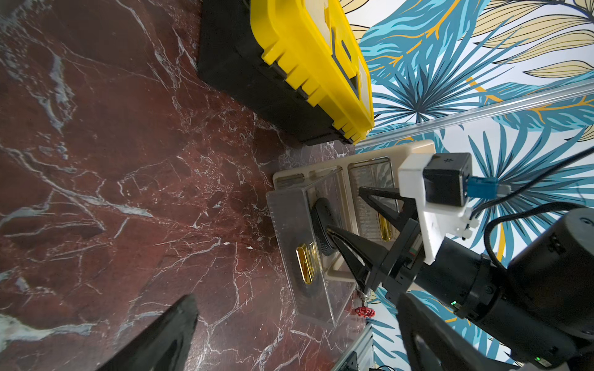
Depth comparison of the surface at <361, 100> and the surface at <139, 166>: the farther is the surface at <361, 100>.
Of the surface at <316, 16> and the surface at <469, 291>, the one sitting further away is the surface at <316, 16>.
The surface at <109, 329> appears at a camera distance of 198 millimeters.
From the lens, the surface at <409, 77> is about 618 millimeters away.
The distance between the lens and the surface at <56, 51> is 191 millimeters.
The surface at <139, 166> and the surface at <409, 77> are 700 millimeters apart.
